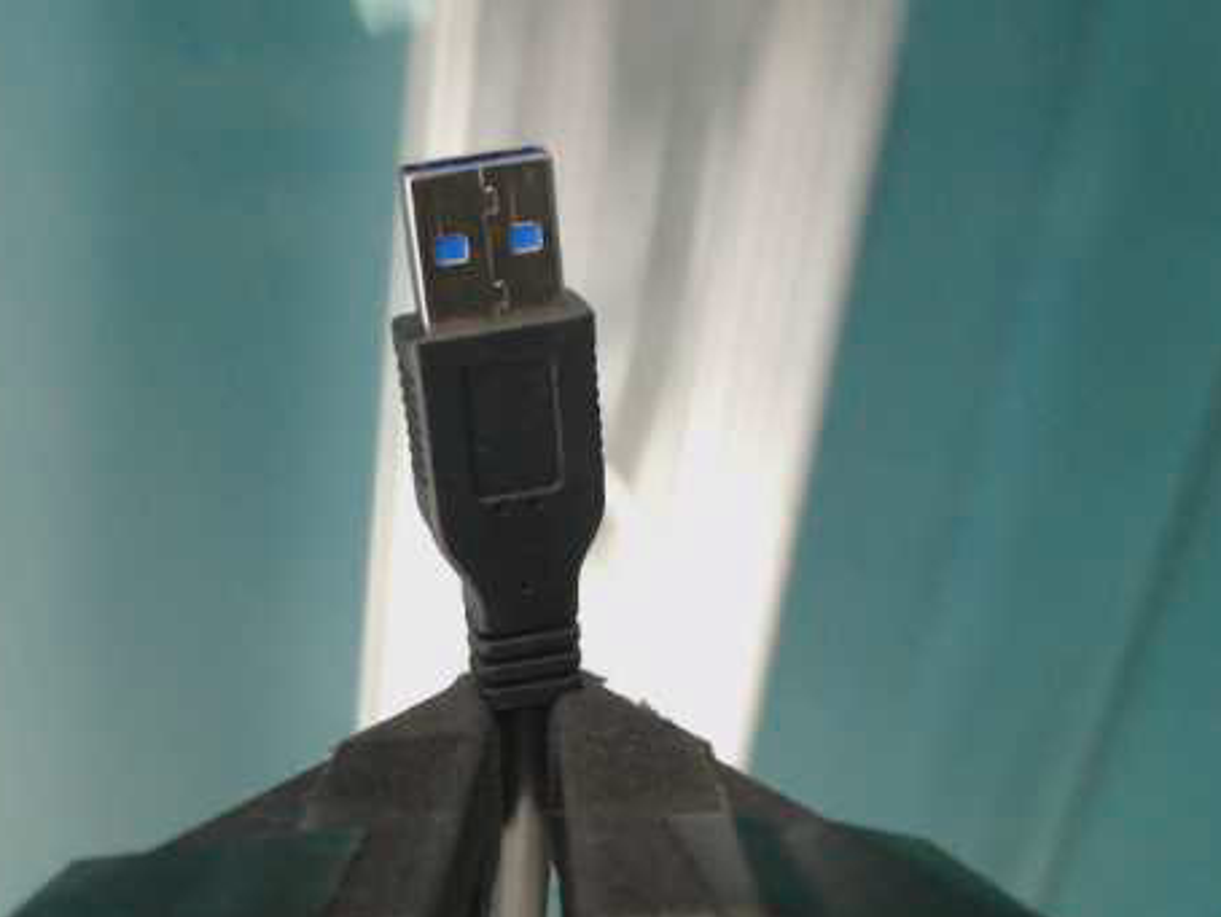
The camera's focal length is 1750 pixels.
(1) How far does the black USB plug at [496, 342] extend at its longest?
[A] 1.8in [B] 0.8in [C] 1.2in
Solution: A
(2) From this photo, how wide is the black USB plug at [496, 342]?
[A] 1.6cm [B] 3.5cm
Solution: A
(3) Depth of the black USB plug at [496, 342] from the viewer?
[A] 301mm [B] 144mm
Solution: B
